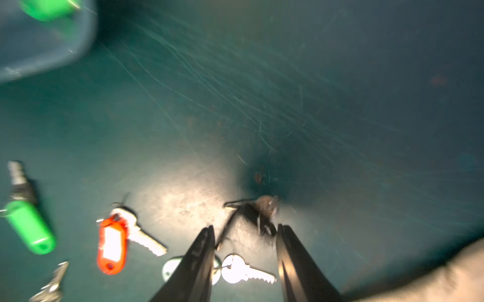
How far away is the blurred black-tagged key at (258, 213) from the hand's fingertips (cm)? 3.3 cm, roughly.
